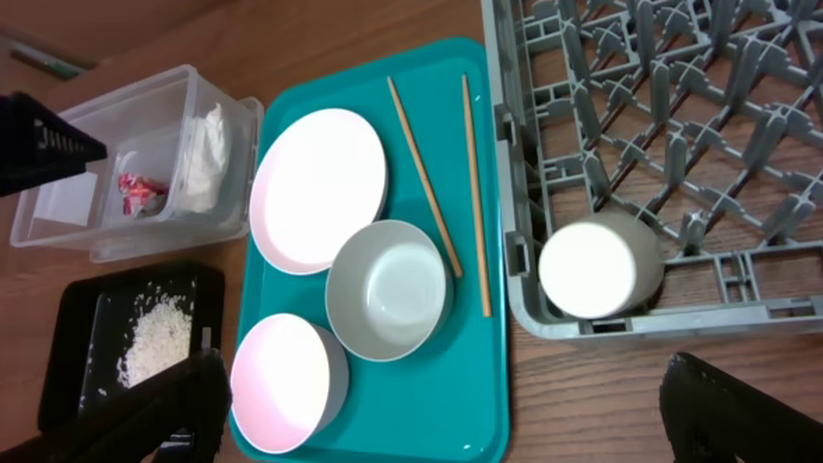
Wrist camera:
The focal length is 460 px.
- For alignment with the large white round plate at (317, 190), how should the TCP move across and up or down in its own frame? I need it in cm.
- 14.3 centimetres to the left / 12.1 centimetres down.
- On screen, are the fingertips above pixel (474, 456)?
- Yes.
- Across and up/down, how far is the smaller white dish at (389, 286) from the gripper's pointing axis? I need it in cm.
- 5.4 centimetres to the left / 17.7 centimetres down.
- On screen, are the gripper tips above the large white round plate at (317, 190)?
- No.
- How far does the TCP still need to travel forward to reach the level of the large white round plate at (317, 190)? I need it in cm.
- Approximately 39.8 centimetres.
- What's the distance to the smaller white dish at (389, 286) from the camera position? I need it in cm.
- Approximately 43.6 centimetres.
